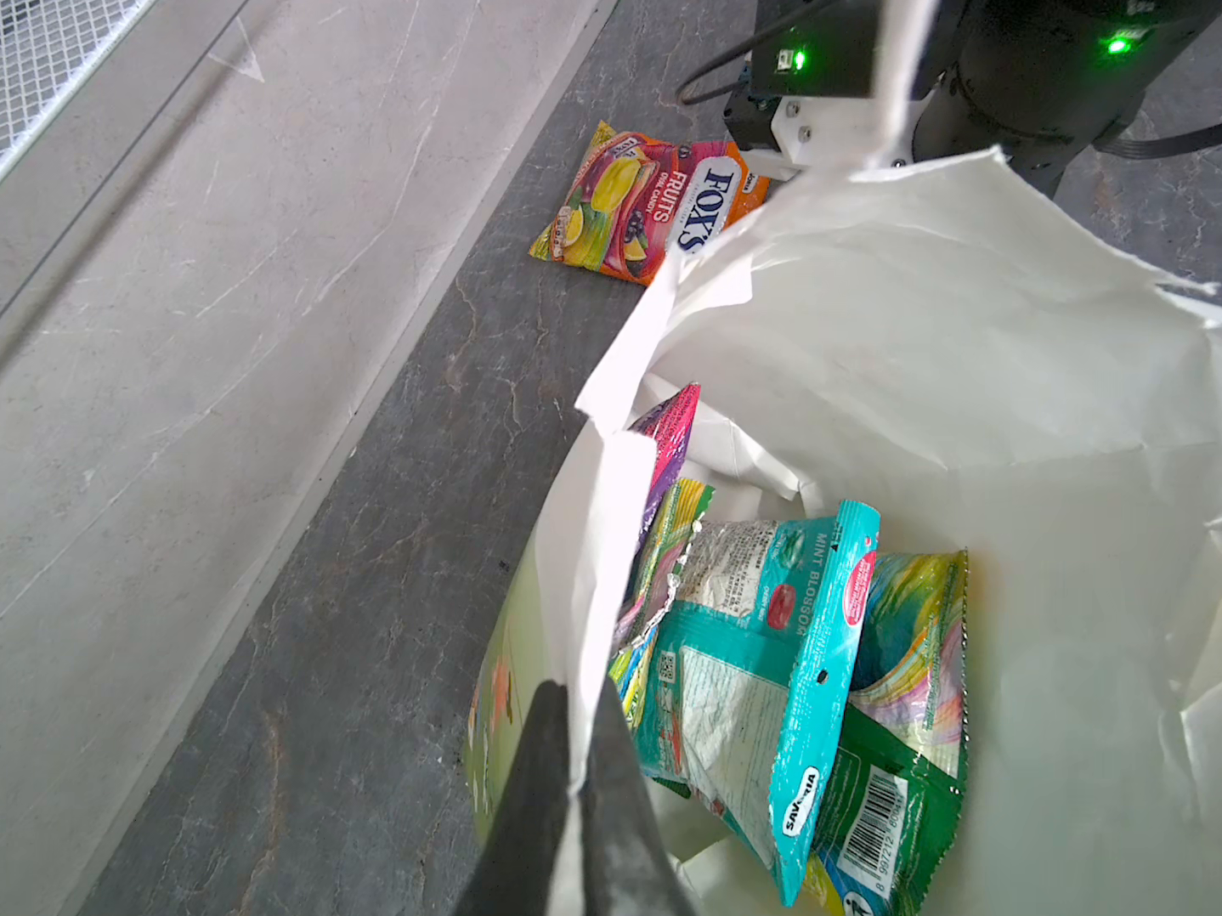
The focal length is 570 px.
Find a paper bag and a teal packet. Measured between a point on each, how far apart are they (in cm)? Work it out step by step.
Paper bag: pixel (942, 363), depth ≈ 18.0 cm
Teal packet: pixel (760, 624), depth ≈ 21.9 cm
Offset in the image plane ≈ 10.2 cm
Depth offset = 21.9 - 18.0 = 3.9 cm
Distance = sqrt(offset in the image plane^2 + depth offset^2) = sqrt(10.2^2 + 3.9^2) = 10.9 cm
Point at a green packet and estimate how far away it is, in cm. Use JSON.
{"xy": [891, 805], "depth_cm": 20.0}
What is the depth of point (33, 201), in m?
0.297
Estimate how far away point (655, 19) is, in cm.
55.4
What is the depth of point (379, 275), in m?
0.483
